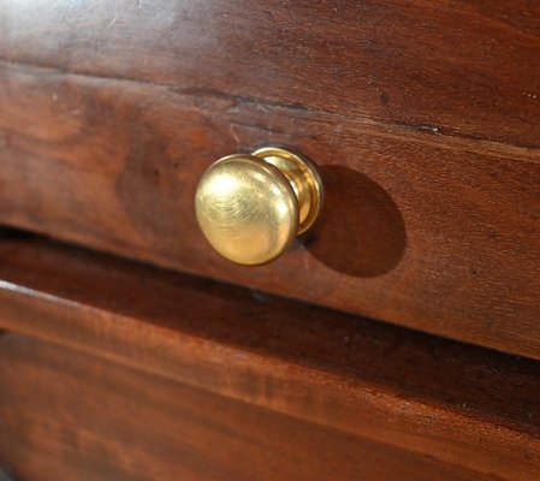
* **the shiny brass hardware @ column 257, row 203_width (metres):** 0.03
